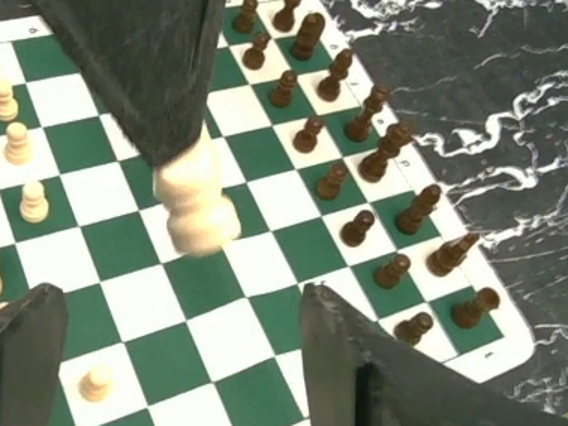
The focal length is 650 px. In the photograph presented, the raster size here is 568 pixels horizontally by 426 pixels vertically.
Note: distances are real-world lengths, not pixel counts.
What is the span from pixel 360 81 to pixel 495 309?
0.188 metres

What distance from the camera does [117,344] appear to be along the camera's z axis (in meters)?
0.339

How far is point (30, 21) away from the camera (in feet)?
1.416

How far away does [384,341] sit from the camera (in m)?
0.107

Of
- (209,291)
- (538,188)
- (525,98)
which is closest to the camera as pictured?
(209,291)

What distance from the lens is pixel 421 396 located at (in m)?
0.083

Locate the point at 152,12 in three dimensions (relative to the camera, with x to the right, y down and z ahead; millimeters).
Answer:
(-25, -37, 119)

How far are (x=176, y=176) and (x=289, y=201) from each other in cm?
28.2

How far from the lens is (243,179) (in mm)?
416

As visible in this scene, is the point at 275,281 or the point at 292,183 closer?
the point at 275,281

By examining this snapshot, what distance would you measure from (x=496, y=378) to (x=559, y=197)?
16.0 centimetres

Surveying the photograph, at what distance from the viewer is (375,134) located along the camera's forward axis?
1.536ft

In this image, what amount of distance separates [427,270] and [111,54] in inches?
13.14

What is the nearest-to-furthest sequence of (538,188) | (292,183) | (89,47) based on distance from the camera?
(89,47) < (292,183) < (538,188)

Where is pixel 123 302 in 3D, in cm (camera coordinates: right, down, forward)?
(-8.9, 4.9, 35.1)

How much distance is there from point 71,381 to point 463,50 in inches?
15.83

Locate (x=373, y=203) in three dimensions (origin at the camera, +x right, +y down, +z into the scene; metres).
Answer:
(0.057, -0.006, 0.437)

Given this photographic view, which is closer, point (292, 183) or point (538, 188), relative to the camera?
point (292, 183)

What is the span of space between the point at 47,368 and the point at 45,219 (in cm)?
25.4

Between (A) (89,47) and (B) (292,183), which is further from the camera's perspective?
(B) (292,183)

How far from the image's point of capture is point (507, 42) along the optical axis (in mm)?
569

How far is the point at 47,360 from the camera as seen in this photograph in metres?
0.126

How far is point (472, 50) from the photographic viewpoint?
54.9cm
